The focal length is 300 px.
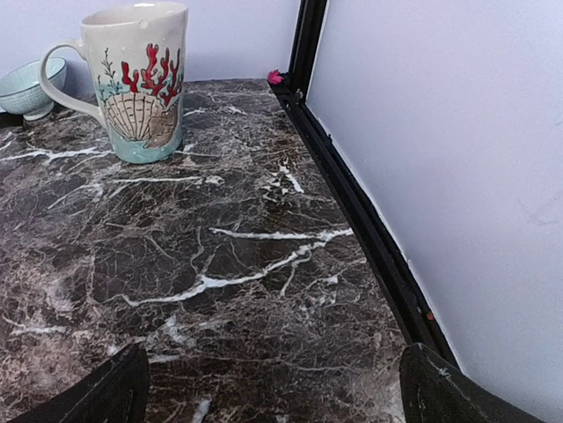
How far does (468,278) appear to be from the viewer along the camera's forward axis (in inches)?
8.43

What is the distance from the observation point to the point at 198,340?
17.4 centimetres

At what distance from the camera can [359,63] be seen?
0.332 metres

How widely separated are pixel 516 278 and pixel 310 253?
0.162 meters

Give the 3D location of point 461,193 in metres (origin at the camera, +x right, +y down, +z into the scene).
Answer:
(0.156, -0.015, 0.217)

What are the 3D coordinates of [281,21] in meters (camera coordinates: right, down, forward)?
(0.012, -0.292, 0.400)

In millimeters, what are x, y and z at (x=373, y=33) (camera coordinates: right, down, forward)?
(116, -205, 294)

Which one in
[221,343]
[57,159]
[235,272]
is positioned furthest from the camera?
[57,159]

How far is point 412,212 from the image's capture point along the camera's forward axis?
281 millimetres

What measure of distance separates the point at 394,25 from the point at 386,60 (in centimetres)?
4.0

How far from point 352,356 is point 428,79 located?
9.43 inches

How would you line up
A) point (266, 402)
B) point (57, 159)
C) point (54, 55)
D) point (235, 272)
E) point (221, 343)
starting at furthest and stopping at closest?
point (54, 55)
point (57, 159)
point (235, 272)
point (221, 343)
point (266, 402)

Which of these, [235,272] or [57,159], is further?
[57,159]

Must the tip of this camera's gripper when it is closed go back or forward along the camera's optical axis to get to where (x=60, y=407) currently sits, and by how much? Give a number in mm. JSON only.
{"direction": "back", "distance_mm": 43}

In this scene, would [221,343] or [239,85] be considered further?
[239,85]

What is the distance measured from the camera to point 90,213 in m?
0.225

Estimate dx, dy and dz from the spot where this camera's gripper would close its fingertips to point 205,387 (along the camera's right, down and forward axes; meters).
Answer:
(-0.041, 0.051, 0.061)

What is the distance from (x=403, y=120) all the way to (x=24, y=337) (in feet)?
1.239

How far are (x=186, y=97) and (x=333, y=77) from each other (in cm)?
20.6

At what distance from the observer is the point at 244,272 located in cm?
21.1

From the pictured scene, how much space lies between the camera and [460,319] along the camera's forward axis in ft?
0.721

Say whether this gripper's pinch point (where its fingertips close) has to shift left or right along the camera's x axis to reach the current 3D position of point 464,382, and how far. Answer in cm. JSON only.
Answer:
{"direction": "right", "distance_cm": 5.1}

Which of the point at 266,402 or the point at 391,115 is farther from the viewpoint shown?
the point at 391,115

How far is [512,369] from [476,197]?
14.2 cm

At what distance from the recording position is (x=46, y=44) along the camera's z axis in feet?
0.987

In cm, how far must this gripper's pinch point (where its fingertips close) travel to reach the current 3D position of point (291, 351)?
9.1

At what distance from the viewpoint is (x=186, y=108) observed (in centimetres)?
34.9
